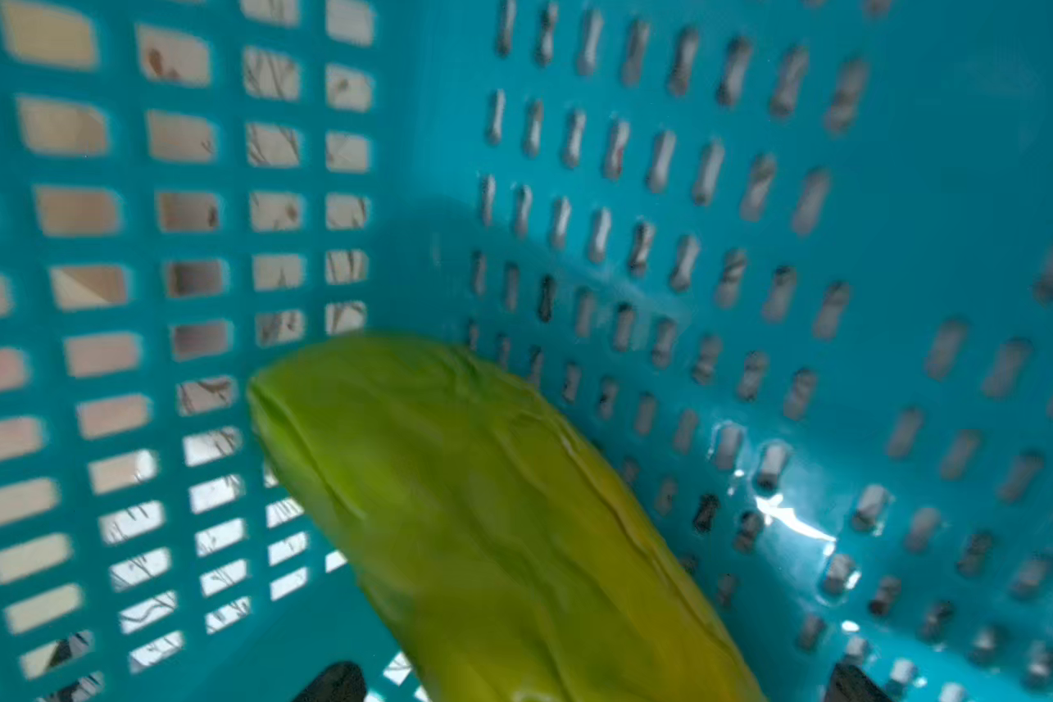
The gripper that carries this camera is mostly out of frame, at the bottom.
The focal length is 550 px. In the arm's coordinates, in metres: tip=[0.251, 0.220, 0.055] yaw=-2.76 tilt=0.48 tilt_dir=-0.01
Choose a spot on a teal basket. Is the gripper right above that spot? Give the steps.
Teal basket: at (903, 206)
Spot straight below the gripper: (588, 696)
Error right in the picture ≈ 0.039 m
Error up in the picture ≈ 0.075 m
Picture right, in the arm's axes = (cos(yaw), sin(yaw)) = (cos(-2.76), sin(-2.76)) = (-0.928, -0.372)
Picture up, in the arm's axes = (-sin(yaw), cos(yaw)) = (0.372, -0.928)
Move = error right × picture right + error up × picture up = 0.039 × (-0.928, -0.372) + 0.075 × (0.372, -0.928) = (-0.008, -0.084) m
Target = tip + move = (0.251, 0.220) + (-0.008, -0.084) = (0.243, 0.136) m
Length of the move = √((-0.008)² + (-0.084)²) = 0.084 m
Lined up (within 0.02 m)? 0.084 ≥ 0.02, so no
